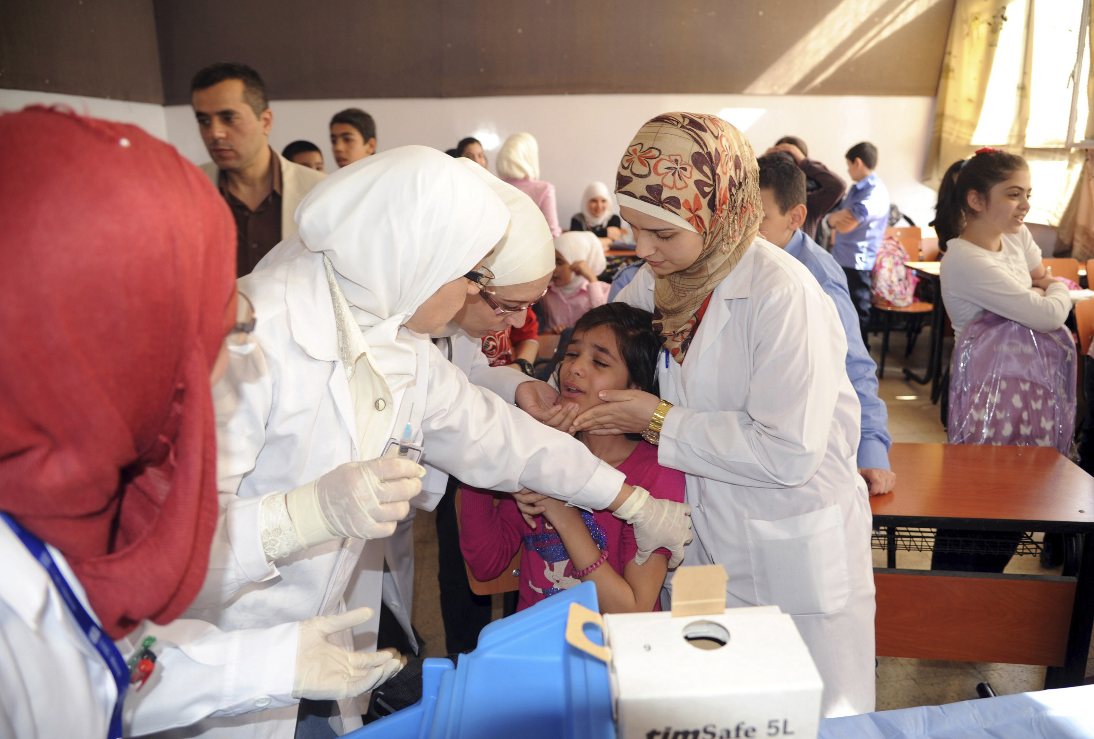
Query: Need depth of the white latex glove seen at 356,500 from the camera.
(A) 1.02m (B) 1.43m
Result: A
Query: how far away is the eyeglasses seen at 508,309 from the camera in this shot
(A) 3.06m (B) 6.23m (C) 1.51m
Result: C
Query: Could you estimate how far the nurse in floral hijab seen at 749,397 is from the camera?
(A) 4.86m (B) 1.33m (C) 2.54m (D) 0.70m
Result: B
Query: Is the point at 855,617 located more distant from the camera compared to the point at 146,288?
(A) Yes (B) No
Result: A
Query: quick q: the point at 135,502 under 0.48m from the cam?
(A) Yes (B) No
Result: B
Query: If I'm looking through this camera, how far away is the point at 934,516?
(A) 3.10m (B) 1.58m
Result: B
